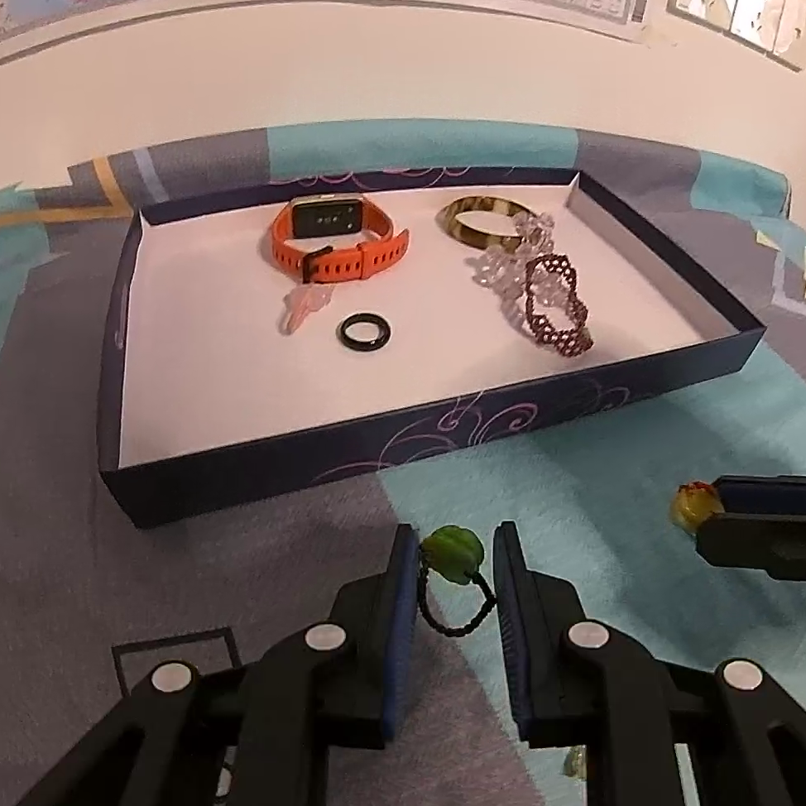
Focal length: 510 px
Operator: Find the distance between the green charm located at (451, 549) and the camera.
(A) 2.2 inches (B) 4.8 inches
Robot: B
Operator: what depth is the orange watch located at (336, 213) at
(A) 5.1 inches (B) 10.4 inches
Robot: B
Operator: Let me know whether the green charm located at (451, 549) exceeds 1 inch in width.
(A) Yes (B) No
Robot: B
